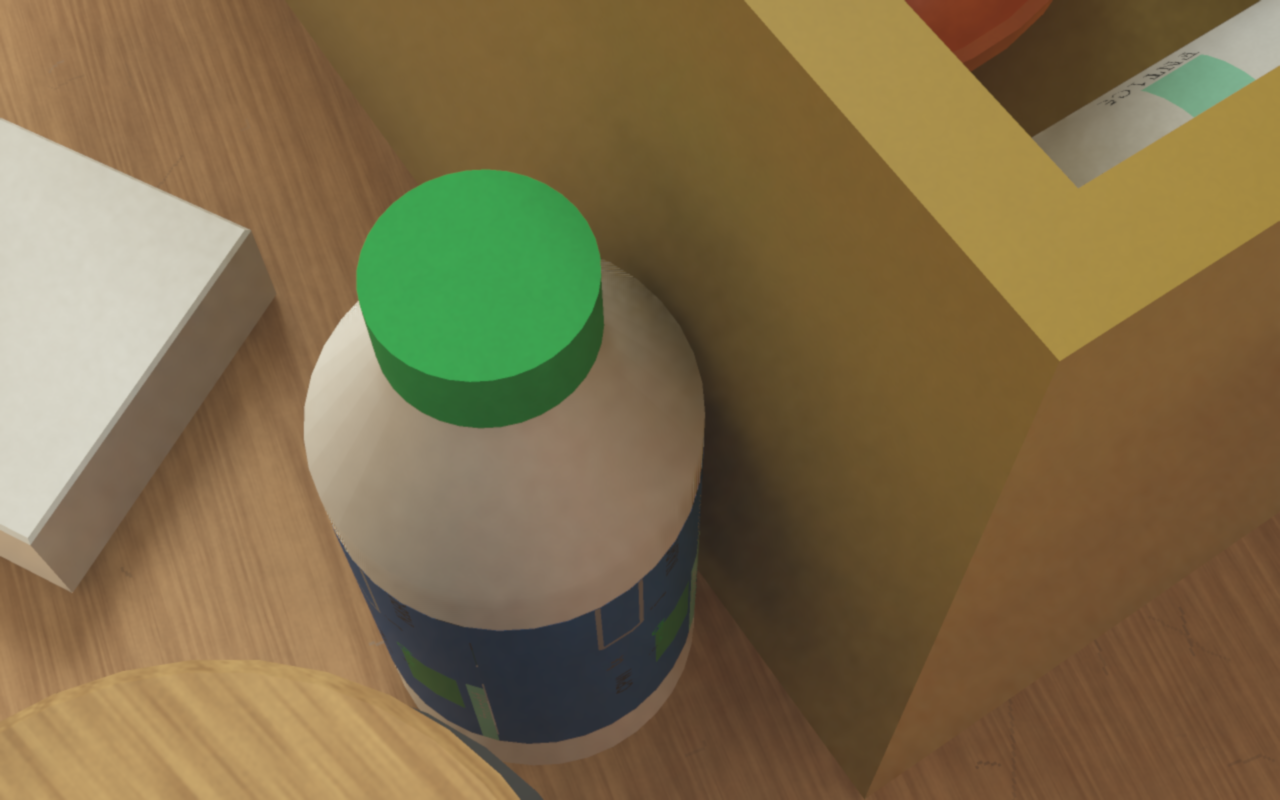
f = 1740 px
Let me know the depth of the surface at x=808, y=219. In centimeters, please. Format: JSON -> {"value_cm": 19.3}
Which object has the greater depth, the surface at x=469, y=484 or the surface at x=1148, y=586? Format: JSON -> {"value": "surface at x=1148, y=586"}
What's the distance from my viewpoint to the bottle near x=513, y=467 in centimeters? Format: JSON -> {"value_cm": 22.4}
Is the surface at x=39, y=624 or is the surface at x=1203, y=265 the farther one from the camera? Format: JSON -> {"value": "surface at x=39, y=624"}
